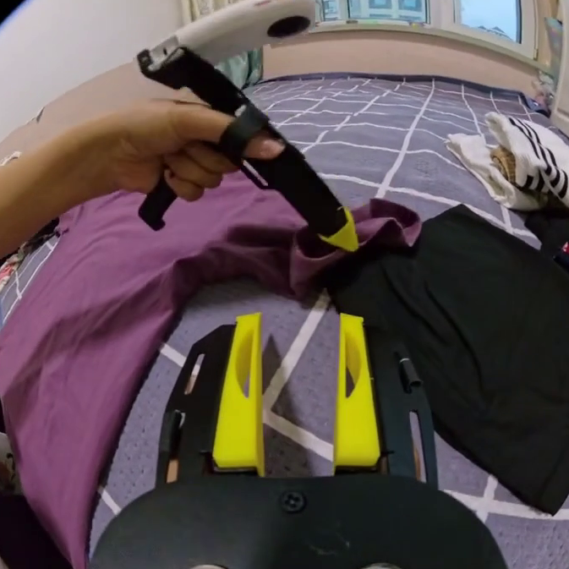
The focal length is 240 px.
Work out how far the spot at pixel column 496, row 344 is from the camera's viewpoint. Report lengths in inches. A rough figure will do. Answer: roughly 5 in
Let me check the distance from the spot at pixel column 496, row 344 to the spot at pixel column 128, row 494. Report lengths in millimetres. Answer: roughly 339 mm
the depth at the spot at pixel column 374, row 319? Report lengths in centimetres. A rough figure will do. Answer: roughly 18 cm
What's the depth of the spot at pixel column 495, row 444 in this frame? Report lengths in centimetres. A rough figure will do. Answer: roughly 9 cm
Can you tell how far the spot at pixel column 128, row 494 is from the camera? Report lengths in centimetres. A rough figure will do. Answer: roughly 13 cm
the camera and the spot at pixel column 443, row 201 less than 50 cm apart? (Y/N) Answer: Y
